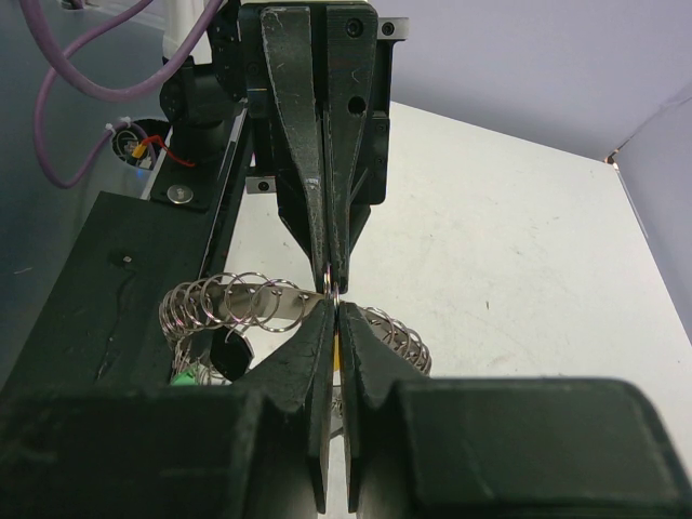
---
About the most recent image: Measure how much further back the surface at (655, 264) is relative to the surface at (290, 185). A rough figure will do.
approximately 20 in

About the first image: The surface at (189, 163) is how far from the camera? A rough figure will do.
approximately 21 in

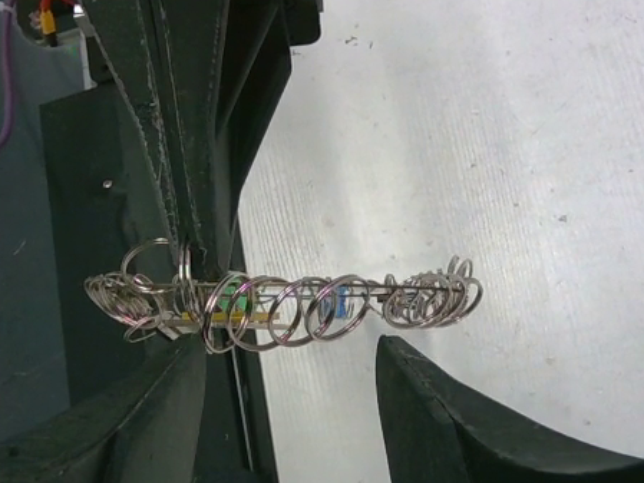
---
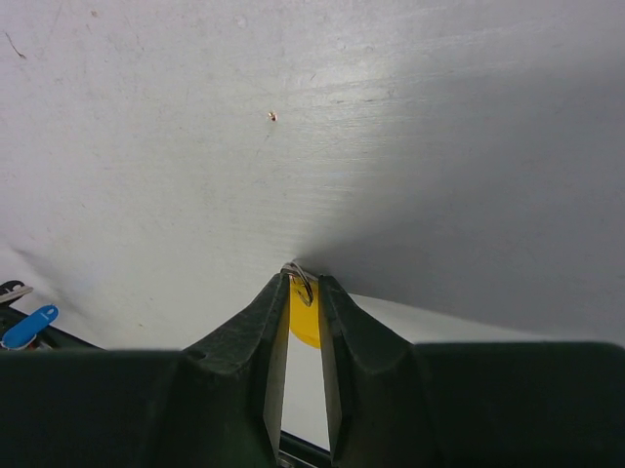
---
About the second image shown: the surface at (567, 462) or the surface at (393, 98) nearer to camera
the surface at (567, 462)

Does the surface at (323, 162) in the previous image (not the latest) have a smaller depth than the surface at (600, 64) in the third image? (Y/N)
N

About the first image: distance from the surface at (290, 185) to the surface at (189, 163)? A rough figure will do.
approximately 15 in

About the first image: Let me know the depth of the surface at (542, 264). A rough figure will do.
approximately 25 in

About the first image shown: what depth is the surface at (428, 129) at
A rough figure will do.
approximately 30 in

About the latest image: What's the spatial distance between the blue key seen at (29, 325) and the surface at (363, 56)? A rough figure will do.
approximately 18 in

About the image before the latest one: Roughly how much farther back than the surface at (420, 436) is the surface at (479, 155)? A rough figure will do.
approximately 12 in

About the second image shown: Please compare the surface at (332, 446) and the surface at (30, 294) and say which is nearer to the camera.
the surface at (332, 446)

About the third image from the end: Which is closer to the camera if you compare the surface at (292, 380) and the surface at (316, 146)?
the surface at (292, 380)

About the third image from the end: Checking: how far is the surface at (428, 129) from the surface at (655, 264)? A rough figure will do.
approximately 18 in

